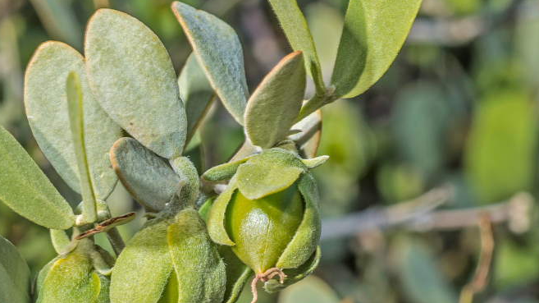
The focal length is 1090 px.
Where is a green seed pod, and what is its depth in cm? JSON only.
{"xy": [268, 217], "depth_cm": 13.7}
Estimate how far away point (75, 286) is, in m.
0.14
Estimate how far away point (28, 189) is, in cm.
13.8
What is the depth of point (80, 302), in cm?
14.0
